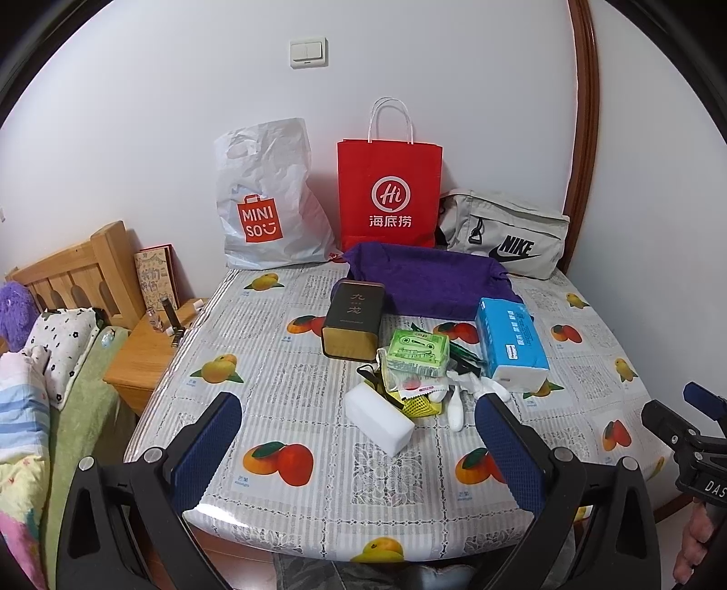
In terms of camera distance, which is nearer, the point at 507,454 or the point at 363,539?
the point at 507,454

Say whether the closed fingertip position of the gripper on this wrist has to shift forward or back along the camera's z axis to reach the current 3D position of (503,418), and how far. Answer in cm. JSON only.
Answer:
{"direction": "back", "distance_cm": 4.4}

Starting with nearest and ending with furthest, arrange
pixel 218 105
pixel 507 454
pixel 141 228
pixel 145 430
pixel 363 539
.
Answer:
pixel 507 454 → pixel 363 539 → pixel 145 430 → pixel 218 105 → pixel 141 228

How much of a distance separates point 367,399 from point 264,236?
40.5 centimetres

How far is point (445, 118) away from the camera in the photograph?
553 mm

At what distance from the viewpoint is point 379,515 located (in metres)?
0.234

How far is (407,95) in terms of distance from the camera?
0.519m

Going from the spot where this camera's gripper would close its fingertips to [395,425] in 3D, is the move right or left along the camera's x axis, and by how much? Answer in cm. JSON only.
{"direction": "right", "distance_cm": 3.7}

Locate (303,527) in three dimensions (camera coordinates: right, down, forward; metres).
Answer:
(-0.057, 0.216, 0.221)

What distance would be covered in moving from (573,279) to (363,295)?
2.546ft

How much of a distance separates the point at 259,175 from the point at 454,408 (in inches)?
19.97

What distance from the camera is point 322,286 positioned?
0.561 metres

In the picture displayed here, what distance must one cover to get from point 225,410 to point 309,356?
12.82 inches

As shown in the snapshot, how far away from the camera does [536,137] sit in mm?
557

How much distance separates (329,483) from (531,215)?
2.253ft

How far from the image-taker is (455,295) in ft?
1.742

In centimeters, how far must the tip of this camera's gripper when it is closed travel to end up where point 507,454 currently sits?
7.5

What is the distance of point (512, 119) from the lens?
0.534 meters

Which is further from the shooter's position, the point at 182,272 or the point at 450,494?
the point at 182,272

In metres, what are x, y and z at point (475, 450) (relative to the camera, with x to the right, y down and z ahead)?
(0.140, 0.163, 0.289)

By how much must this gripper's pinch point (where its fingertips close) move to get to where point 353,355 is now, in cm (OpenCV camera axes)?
(-0.8, 2.3, 27.2)

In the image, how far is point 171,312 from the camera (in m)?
0.668

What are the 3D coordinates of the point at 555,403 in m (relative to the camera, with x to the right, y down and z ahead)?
(0.295, 0.132, 0.328)

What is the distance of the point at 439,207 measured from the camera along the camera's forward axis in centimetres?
64.7

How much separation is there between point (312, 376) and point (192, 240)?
0.644m

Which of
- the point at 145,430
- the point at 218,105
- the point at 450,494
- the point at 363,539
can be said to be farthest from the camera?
the point at 218,105

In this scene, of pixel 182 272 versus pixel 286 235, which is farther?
pixel 182 272
